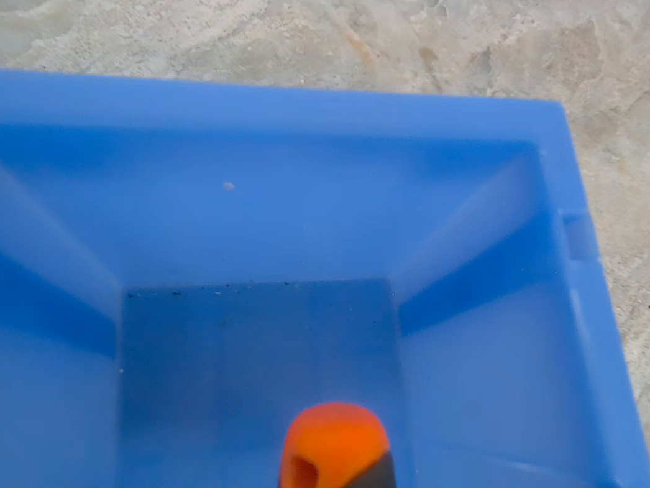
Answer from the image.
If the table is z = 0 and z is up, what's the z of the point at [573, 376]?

0.109 m

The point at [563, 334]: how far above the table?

0.109 m

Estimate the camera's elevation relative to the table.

0.195 m

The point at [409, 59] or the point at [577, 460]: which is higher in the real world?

the point at [577, 460]

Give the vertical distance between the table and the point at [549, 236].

0.110 m

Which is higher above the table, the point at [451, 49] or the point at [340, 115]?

the point at [340, 115]

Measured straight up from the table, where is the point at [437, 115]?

0.111 m

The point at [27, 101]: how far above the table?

0.111 m

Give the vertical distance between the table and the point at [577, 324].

0.112 m

